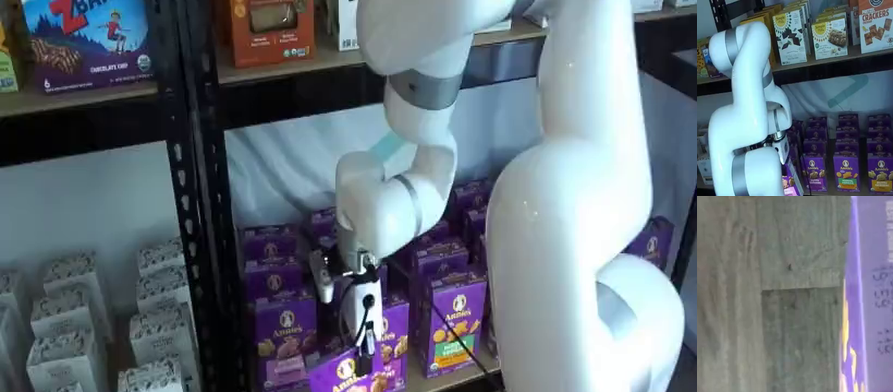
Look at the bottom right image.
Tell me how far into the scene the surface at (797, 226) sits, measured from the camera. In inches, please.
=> Close to 19.1 in.
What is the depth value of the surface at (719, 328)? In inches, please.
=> Around 19.0 in.
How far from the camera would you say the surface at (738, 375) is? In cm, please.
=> Looks like 47.8 cm.
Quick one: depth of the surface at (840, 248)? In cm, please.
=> Roughly 48.1 cm.
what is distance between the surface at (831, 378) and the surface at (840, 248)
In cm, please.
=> That's roughly 14.1 cm.
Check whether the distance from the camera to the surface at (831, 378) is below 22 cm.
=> No
